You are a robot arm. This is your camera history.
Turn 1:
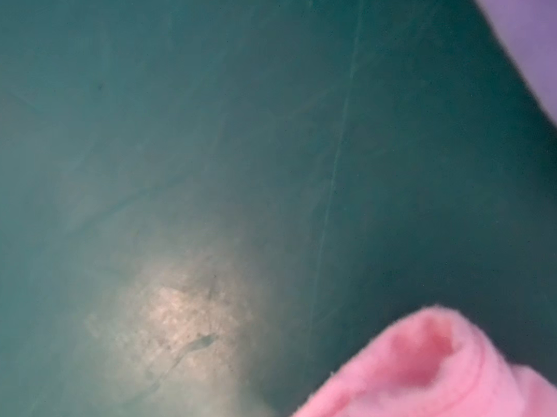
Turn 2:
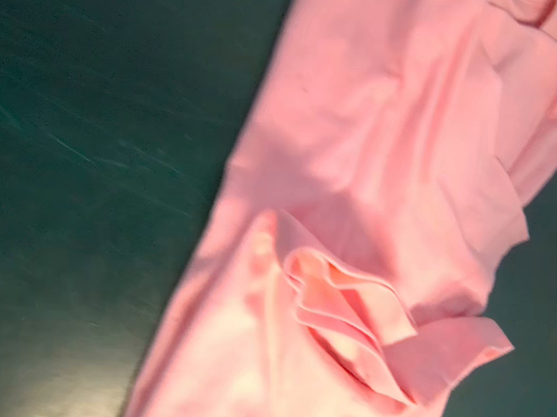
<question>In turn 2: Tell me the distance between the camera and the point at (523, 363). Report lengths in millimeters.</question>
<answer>301 mm</answer>
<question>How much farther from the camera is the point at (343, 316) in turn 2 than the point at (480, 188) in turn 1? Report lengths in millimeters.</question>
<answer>100 mm</answer>
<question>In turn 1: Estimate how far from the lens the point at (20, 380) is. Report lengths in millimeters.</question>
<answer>109 mm</answer>
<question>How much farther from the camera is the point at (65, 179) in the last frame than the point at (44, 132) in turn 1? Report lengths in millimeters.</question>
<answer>62 mm</answer>
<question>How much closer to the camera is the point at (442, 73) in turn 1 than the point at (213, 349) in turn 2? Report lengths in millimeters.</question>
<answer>111 mm</answer>
